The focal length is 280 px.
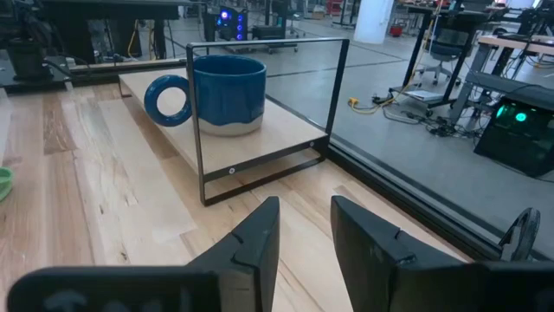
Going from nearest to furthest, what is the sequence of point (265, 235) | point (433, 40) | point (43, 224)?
point (265, 235), point (43, 224), point (433, 40)

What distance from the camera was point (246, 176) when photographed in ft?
1.272

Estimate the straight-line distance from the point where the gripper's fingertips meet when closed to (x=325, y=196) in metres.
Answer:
0.265

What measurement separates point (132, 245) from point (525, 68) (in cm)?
371.5

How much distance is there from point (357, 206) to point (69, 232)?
0.310 m

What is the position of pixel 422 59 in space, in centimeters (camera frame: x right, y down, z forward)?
(183.7, -123.6, 353.0)

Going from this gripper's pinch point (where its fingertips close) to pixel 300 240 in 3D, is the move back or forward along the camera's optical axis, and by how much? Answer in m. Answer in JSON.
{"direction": "forward", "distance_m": 0.191}

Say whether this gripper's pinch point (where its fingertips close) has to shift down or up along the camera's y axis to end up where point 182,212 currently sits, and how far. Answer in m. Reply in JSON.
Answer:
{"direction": "down", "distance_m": 0.045}

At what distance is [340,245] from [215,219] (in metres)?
0.245

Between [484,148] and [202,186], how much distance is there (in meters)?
2.757

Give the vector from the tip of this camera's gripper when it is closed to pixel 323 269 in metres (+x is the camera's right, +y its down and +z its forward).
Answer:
(0.034, 0.090, 0.163)

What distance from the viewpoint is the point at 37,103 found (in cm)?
53.3

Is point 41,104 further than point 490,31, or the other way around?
point 490,31

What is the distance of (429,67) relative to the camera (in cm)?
347.6

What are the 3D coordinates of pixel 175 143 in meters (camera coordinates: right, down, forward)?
(-0.137, -0.018, 0.376)

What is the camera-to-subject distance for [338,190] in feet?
1.245

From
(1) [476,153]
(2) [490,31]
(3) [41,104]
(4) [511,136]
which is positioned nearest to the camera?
(3) [41,104]

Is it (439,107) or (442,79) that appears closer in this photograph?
(439,107)

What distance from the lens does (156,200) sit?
0.334 metres

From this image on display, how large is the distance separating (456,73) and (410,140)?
105.0 centimetres

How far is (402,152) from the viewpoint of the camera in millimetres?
2316

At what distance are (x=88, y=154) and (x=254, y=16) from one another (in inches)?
192.11

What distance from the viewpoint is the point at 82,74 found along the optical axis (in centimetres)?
63.6

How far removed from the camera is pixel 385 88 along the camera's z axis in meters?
3.441

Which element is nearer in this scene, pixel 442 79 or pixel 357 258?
pixel 357 258

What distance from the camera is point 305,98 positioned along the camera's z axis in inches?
123.53

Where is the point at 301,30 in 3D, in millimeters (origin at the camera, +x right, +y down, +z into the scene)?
(433, -2285, 5069)
